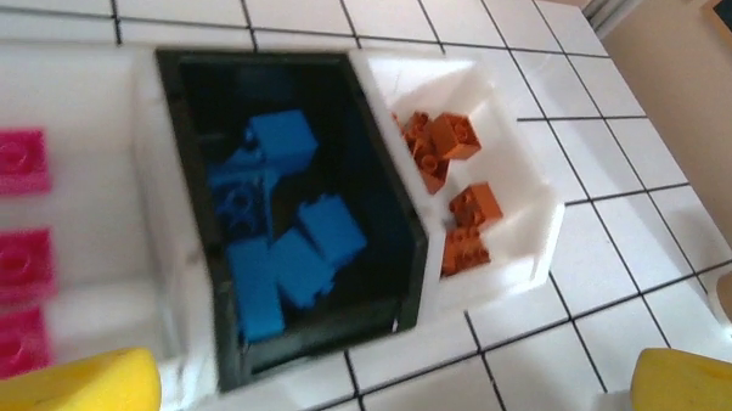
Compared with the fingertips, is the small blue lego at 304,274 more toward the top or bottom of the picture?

Top.

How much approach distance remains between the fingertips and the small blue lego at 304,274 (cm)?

16.1 cm.

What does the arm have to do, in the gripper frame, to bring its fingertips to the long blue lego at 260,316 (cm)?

Left: 6.5 cm, down: 8.7 cm, forward: 11.8 cm.

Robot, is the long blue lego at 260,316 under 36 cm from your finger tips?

Yes.

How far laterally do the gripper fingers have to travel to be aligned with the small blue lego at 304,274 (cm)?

Left: 5.0 cm.

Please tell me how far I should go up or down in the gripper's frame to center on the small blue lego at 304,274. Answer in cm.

Down: 9.2 cm.

